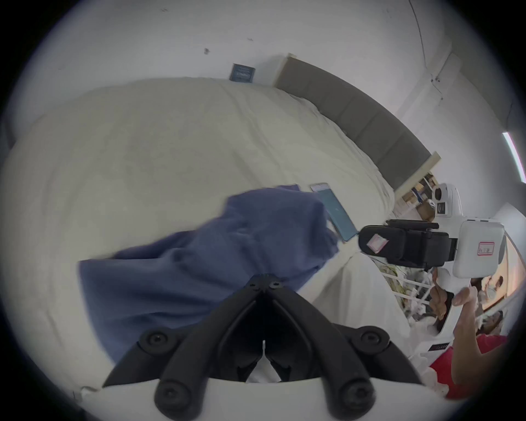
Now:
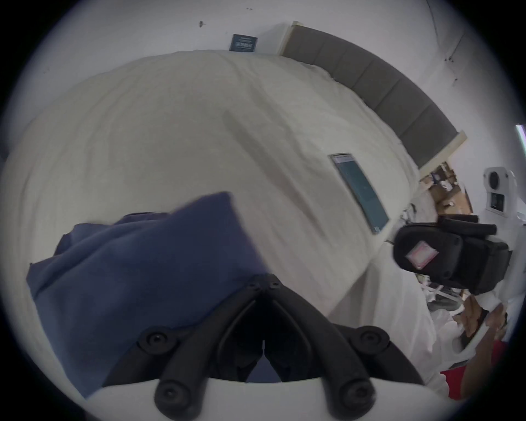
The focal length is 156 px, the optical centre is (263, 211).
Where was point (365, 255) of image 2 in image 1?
[336, 258]
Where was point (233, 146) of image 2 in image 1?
[239, 179]
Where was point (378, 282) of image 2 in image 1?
[350, 282]
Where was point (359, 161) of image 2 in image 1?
[333, 189]
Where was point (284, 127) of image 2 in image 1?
[275, 163]
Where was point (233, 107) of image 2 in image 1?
[237, 146]
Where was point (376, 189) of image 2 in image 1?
[348, 210]
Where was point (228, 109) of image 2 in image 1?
[234, 148]
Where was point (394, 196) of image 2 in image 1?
[365, 215]
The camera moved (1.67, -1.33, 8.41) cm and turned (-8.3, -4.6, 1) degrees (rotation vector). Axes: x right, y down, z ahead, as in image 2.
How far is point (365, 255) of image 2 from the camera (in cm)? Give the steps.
In image 1: (336, 258)
Lens distortion: too large to triangulate
Depth by eye ~ 19.5 cm
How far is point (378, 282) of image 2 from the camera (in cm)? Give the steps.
In image 1: (350, 282)
Lens distortion: too large to triangulate
Depth by eye ~ 20.6 cm
